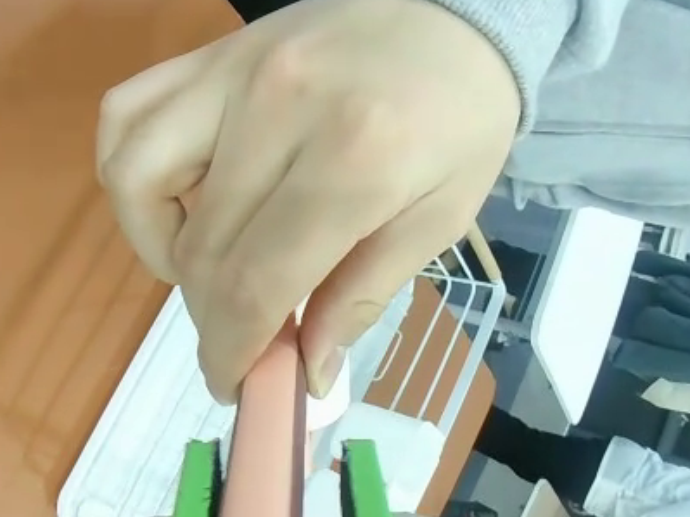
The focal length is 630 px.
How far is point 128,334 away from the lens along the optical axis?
1.578ft

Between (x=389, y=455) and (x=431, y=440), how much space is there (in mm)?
49

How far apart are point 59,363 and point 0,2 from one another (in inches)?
10.52

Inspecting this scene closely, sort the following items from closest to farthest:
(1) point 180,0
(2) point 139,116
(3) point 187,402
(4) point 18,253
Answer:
(2) point 139,116 < (4) point 18,253 < (1) point 180,0 < (3) point 187,402

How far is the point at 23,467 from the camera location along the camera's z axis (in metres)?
0.416

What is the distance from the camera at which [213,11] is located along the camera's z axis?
0.495m

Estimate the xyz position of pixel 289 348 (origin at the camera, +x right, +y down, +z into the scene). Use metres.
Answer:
(-0.016, 0.026, 0.178)

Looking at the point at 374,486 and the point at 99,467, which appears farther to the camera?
the point at 99,467

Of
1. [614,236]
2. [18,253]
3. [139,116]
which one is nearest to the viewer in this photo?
[139,116]

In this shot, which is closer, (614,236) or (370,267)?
(370,267)

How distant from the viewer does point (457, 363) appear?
0.959m

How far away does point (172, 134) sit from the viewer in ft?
0.544

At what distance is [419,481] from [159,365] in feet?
0.981

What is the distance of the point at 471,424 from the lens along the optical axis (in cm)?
106.9

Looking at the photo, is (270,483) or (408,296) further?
(408,296)

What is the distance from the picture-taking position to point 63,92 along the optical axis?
0.403m

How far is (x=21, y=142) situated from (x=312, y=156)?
1.031 ft

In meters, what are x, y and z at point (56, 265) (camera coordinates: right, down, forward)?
(-0.208, 0.003, 0.422)

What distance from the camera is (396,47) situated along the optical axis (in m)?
0.157

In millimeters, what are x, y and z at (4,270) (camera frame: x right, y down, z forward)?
(-233, 5, 388)

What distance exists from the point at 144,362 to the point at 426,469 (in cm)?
31.9

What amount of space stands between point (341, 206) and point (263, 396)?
0.170ft

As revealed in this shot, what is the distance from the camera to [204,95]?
0.166 metres
